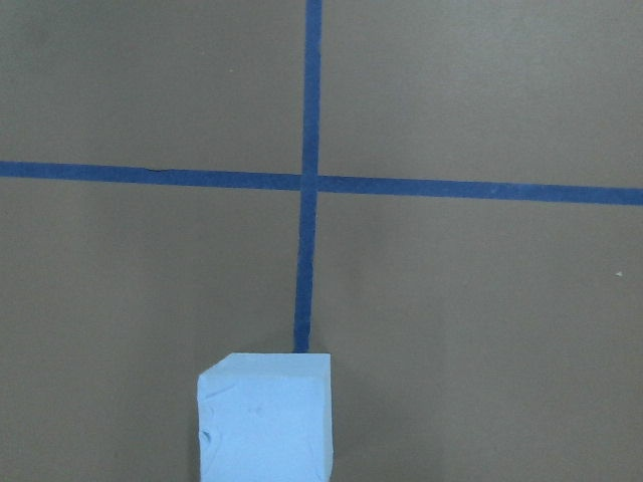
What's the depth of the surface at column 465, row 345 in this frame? That's 27.0 cm.
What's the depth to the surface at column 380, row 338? 27.4 cm, roughly.
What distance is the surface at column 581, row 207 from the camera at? Somewhere near 27.2 cm.
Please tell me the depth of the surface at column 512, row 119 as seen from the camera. Approximately 27.6 cm.
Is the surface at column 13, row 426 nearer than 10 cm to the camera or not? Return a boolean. False
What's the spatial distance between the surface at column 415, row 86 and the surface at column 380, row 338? 15.4 cm
